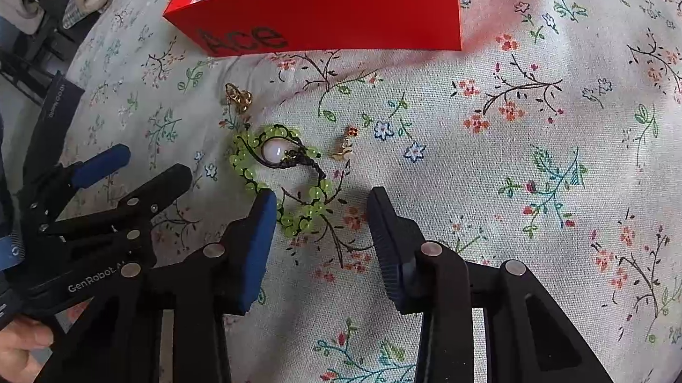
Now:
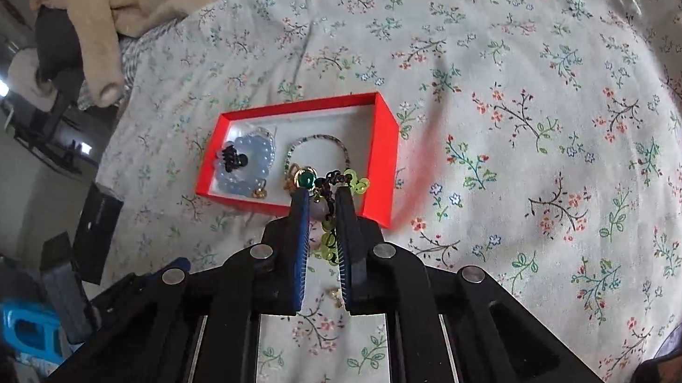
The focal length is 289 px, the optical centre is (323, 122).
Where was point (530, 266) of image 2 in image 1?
[651, 125]
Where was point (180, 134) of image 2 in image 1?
out of view
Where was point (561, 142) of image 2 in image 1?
[640, 2]
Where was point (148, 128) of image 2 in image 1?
[126, 5]
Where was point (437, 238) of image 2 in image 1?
[533, 70]
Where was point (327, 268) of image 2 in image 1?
[358, 111]
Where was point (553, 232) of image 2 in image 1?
[664, 86]
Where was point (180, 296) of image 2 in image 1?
on the gripper
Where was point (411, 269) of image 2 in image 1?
on the gripper
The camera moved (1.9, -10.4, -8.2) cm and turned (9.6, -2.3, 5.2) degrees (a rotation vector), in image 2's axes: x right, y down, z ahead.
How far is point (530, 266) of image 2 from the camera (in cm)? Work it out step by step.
In image 1: (651, 125)
Lens distortion: too large to triangulate
Depth by eye ~ 14.7 cm
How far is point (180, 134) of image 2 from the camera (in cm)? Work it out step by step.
In image 1: out of view, so can't triangulate
Depth by eye ~ 40.8 cm
